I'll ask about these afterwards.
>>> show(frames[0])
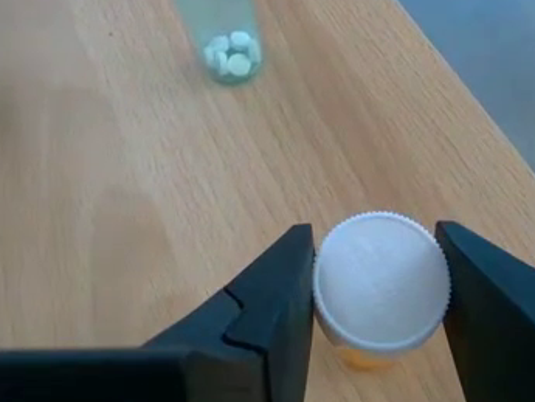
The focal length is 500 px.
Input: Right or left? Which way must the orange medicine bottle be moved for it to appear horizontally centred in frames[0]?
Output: Left.
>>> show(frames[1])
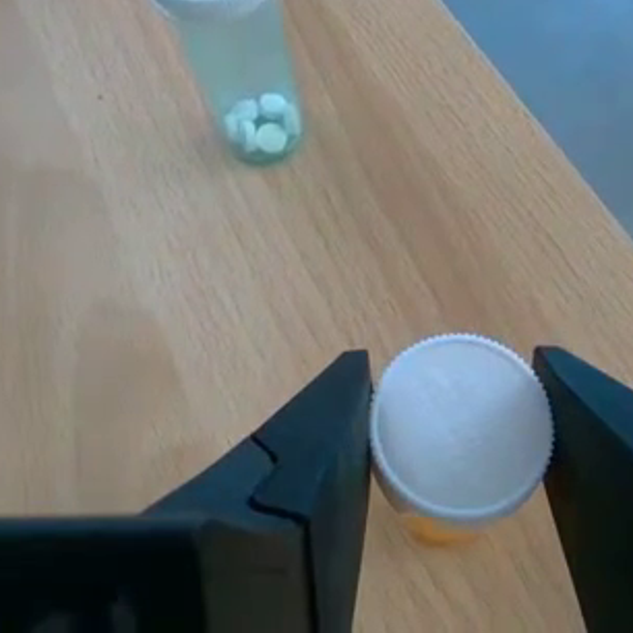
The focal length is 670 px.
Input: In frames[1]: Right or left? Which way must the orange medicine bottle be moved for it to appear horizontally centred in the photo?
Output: Left.
